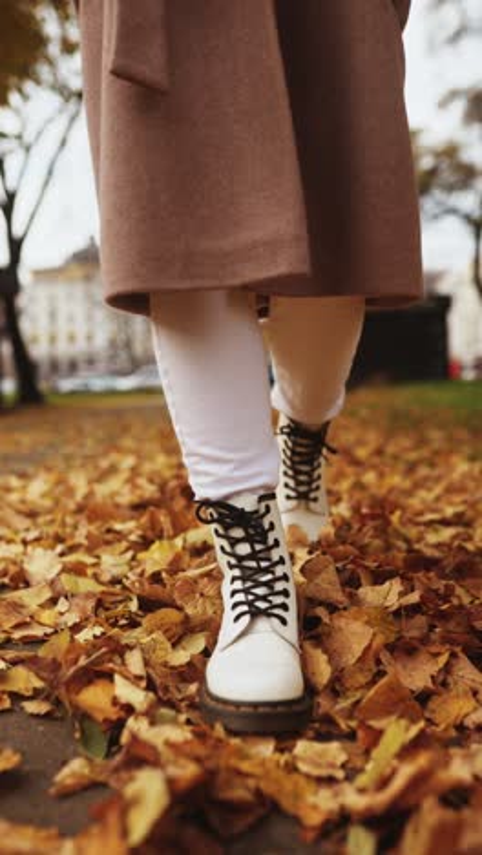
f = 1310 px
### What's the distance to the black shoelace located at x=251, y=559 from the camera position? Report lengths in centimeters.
141 cm

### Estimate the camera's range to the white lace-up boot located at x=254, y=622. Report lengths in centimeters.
138 cm

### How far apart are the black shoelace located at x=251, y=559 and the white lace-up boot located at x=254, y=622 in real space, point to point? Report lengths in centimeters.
7 cm

